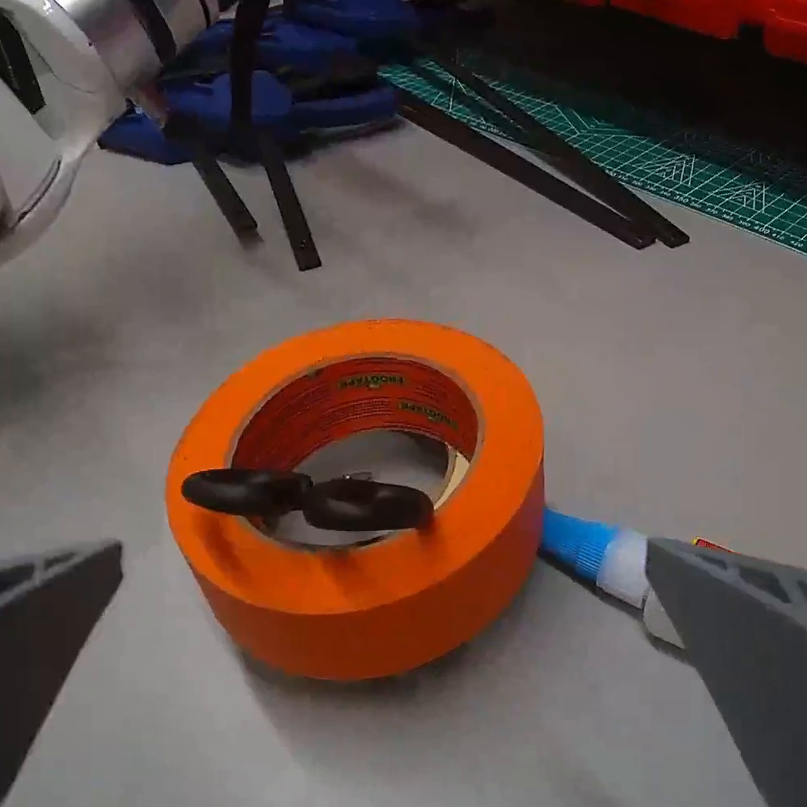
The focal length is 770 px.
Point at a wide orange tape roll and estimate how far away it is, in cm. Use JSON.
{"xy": [361, 603], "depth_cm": 19.1}
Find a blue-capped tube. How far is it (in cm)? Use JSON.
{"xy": [585, 545], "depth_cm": 24.5}
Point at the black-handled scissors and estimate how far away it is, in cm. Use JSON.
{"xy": [303, 501], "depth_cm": 19.5}
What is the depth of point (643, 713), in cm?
21.6
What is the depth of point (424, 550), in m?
0.200
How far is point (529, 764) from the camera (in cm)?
21.0
